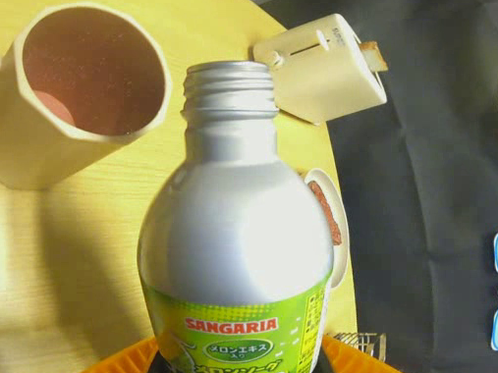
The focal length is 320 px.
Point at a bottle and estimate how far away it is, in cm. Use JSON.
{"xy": [236, 246], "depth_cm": 8.0}
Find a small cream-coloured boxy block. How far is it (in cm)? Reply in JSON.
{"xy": [327, 65], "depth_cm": 42.3}
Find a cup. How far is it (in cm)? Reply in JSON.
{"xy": [79, 92], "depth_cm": 21.8}
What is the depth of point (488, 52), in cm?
50.6
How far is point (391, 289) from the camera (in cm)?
65.6
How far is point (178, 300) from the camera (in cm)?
8.5
